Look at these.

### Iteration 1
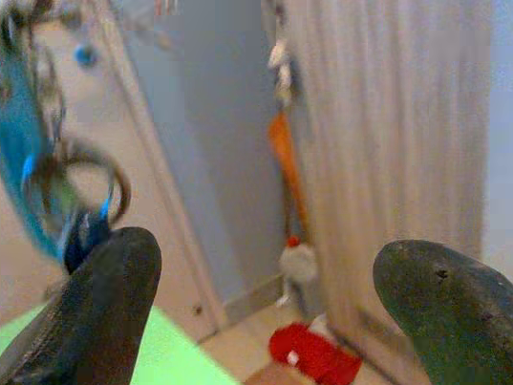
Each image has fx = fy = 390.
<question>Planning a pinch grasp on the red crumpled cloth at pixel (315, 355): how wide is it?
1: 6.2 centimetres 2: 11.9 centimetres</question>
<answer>2</answer>

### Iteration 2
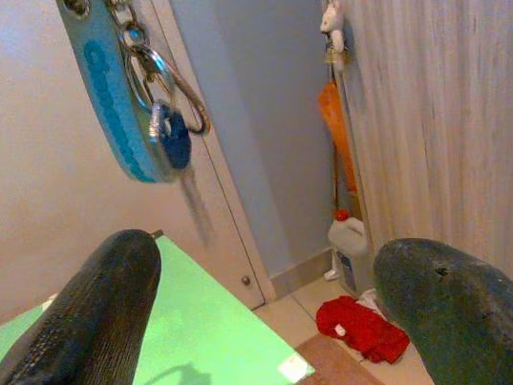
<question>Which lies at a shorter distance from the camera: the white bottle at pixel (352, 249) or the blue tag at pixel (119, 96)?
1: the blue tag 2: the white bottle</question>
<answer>1</answer>
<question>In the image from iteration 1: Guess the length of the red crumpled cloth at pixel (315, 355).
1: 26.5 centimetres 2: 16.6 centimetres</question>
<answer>1</answer>
